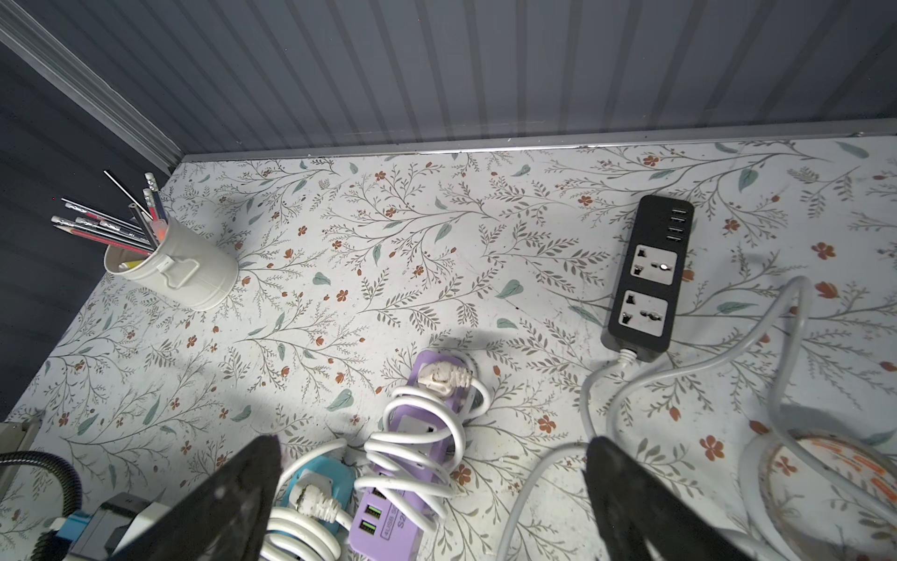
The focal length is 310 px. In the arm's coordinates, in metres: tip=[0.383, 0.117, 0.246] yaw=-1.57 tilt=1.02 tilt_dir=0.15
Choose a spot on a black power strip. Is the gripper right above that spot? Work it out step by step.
Black power strip: at (650, 272)
Spot straight below the gripper: (496, 471)
Offset right in the image ≈ 0.164 m
Offset up in the image ≈ 0.154 m
Image right, in the arm's axes = (cos(yaw), sin(yaw)) = (cos(-1.57), sin(-1.57)) = (0.001, -1.000)
Image up, in the arm's axes = (-sin(yaw), cos(yaw)) = (1.000, 0.001)
Move = offset right × image right + offset up × image up = 0.164 × (0.001, -1.000) + 0.154 × (1.000, 0.001) = (0.154, -0.164) m
New position = tip + move = (0.383, 0.117) + (0.154, -0.164) = (0.537, -0.047) m
Distance to move = √(0.154² + (-0.164)²) = 0.225 m
Lined up (within 0.02 m)? 0.225 ≥ 0.02, so no
